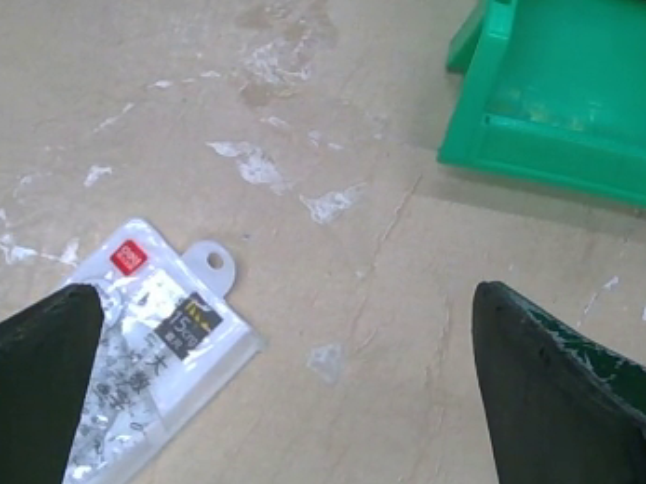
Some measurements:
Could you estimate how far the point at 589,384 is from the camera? 92 millimetres.
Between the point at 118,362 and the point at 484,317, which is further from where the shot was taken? The point at 118,362.
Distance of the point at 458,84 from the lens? 343 millimetres.
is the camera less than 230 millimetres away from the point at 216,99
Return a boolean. False
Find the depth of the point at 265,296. 329 millimetres.
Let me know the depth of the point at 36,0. 332 millimetres.
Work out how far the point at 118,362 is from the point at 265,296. 69 millimetres.
